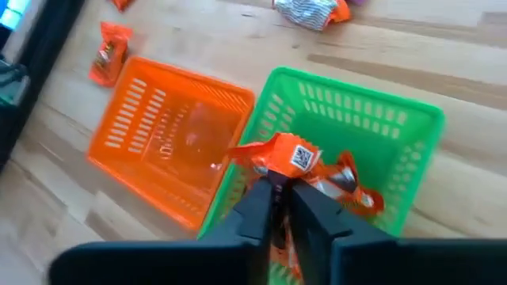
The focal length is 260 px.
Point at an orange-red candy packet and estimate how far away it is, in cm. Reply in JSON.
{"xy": [116, 34], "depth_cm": 34.1}
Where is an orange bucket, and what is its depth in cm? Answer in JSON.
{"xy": [177, 115], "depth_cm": 28.8}
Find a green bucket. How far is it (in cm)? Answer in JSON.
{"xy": [349, 117], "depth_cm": 20.0}
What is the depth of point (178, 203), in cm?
22.5
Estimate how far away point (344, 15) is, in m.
0.224
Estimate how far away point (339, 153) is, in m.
0.211
